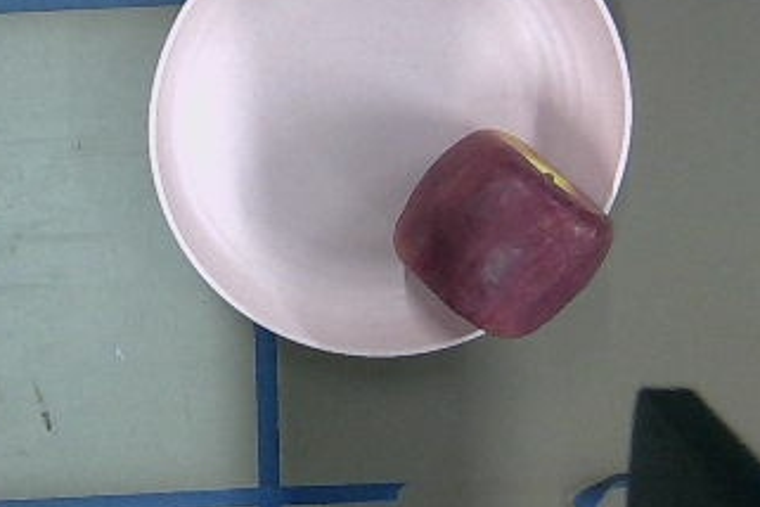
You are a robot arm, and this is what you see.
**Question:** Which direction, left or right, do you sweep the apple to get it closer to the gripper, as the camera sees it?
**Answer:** Left

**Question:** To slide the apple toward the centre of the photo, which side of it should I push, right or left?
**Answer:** Right

